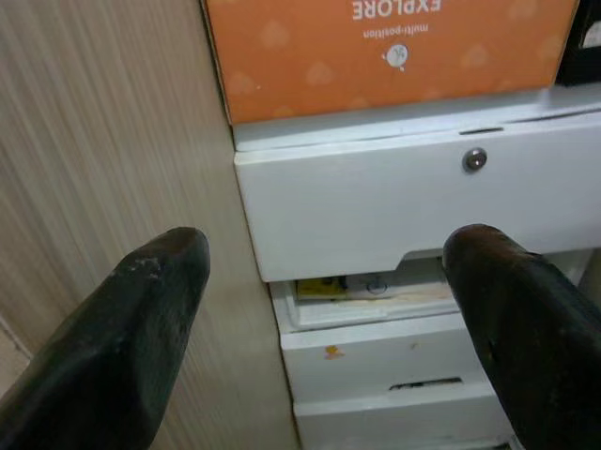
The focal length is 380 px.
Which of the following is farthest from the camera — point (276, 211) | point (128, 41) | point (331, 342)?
point (331, 342)

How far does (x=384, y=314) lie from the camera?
1.622 feet

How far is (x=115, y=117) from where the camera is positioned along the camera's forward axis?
0.147m

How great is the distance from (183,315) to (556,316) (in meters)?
0.071

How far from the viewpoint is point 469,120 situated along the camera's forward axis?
1.083 ft

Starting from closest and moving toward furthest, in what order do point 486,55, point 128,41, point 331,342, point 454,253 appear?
point 454,253 → point 128,41 → point 486,55 → point 331,342

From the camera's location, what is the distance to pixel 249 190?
356mm

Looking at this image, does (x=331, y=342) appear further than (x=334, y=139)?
Yes

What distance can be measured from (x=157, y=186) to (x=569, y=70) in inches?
12.93

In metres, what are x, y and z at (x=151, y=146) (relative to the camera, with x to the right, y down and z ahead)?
(-0.072, -0.037, 0.179)

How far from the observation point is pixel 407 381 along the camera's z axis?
22.64 inches

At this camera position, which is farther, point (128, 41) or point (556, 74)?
point (556, 74)

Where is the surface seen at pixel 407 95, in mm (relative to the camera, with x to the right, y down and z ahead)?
(84, -107, 314)

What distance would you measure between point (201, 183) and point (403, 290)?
33.4cm

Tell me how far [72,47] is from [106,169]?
0.040m

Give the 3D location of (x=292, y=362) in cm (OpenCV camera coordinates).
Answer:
(-1.6, 19.0, 53.2)

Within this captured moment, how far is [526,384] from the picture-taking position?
6.9 centimetres

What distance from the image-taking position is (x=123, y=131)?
15.2 cm

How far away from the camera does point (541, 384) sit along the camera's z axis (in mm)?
65

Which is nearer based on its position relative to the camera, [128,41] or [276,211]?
[128,41]

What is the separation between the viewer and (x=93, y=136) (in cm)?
12.9

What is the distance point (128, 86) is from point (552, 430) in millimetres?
178
